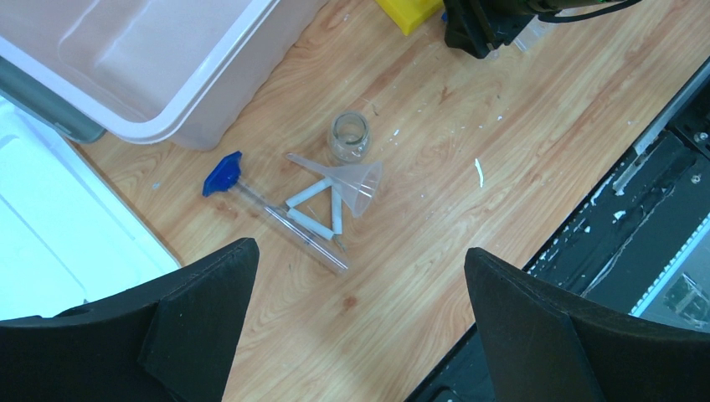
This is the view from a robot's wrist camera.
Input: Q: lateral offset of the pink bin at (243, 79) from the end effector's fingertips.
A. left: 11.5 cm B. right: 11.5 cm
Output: A
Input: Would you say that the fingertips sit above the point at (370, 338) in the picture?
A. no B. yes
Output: B
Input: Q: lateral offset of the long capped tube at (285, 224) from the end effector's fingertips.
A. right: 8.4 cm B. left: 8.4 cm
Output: B
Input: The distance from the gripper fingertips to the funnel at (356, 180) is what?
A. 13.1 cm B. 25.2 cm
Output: B
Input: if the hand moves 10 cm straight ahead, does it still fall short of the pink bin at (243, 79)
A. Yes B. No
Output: A
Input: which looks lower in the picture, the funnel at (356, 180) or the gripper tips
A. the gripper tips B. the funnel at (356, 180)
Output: A
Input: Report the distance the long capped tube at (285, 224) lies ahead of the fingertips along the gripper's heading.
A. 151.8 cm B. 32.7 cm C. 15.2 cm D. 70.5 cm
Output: C
